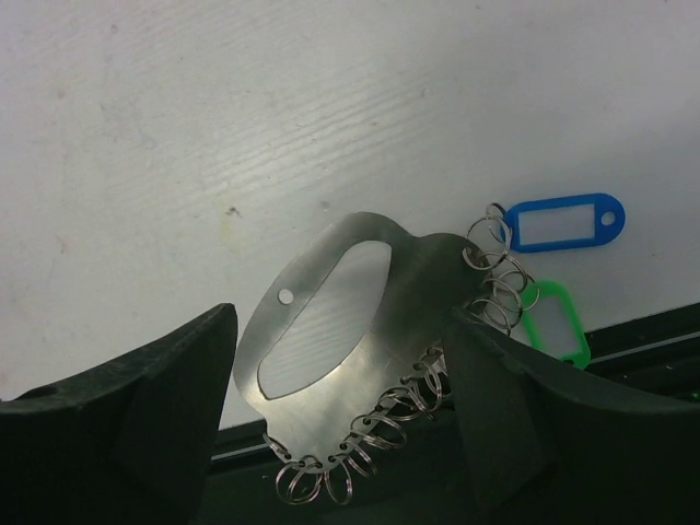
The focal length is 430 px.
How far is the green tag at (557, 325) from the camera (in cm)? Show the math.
Physical span ≈ 2.4 cm
Opposite edges: (527, 338), (579, 316)
Span in the image = sqrt((579 - 527)^2 + (338 - 316)^2) = 56 px
Distance = focal length * physical span / span in the image = 430 * 2.4 / 56 = 18.4 cm
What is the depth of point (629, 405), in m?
0.06
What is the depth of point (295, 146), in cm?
19.6
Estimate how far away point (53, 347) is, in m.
0.25
